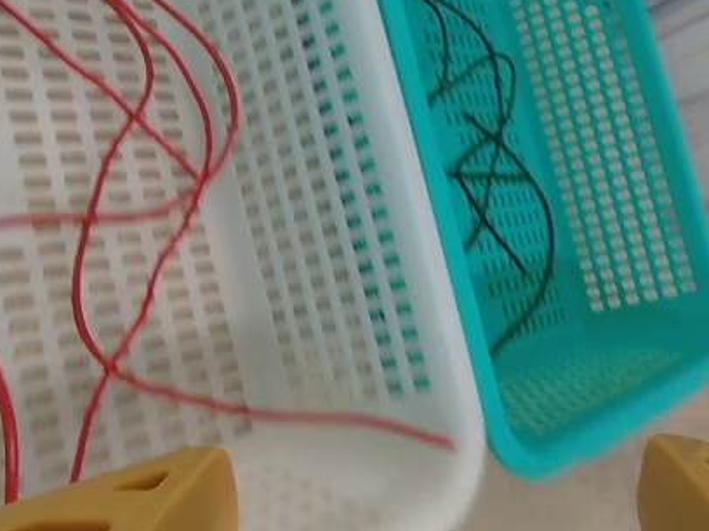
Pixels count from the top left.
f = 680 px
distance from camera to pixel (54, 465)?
27.5 cm.
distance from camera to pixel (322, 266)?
30.9 cm.
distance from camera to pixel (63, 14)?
30.9 cm.
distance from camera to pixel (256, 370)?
33.2 cm.
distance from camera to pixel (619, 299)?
48.2 cm.
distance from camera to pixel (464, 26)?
49.1 cm.
